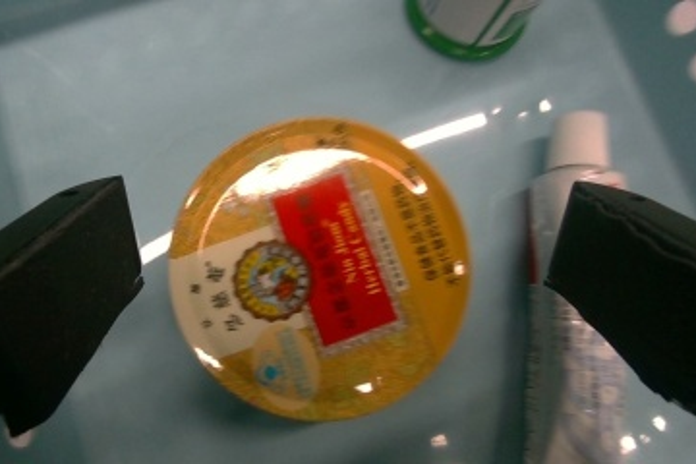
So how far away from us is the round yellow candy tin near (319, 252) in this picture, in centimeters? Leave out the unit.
9.7
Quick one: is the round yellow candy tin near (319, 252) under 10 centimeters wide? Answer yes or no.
Yes
